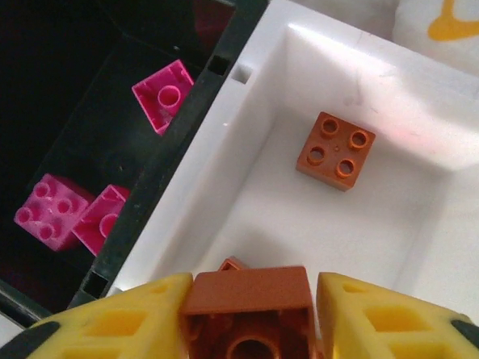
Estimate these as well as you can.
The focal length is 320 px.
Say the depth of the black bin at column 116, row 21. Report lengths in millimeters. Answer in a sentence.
From the viewpoint of this photo, the black bin at column 116, row 21 is 194 mm away.
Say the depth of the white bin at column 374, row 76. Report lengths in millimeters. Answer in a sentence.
From the viewpoint of this photo, the white bin at column 374, row 76 is 123 mm away.
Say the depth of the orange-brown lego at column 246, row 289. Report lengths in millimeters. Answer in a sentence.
From the viewpoint of this photo, the orange-brown lego at column 246, row 289 is 81 mm away.
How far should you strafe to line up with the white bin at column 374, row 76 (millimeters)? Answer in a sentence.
Laterally, the white bin at column 374, row 76 lies away from the gripper tips by 46 mm to the right.
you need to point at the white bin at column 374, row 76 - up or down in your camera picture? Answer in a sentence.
In the gripper's camera frame, the direction toward the white bin at column 374, row 76 is up.
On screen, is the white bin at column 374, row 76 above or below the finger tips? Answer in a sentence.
The white bin at column 374, row 76 appears above the finger tips in the shot.
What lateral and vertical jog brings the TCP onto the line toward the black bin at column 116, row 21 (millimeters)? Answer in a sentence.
Aiming the tool tip at the black bin at column 116, row 21 without moving forward requires 84 mm to the left and 70 mm up.
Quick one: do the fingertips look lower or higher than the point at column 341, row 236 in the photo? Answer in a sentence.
The fingertips are lower in the photo.
